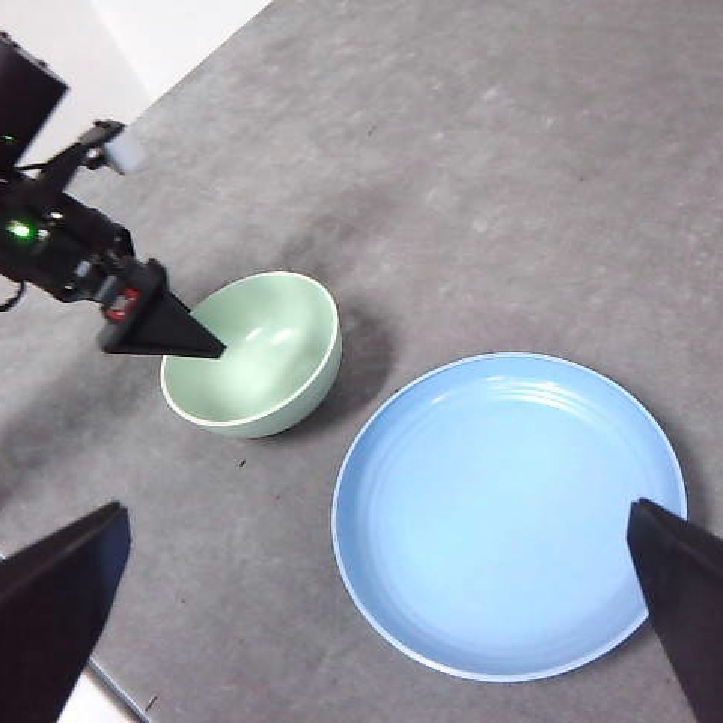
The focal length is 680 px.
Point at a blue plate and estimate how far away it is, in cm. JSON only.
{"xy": [488, 485], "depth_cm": 41.5}
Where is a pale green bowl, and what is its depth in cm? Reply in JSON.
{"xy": [273, 320], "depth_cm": 54.1}
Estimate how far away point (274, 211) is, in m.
0.656
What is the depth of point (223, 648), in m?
0.409
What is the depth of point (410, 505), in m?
0.420
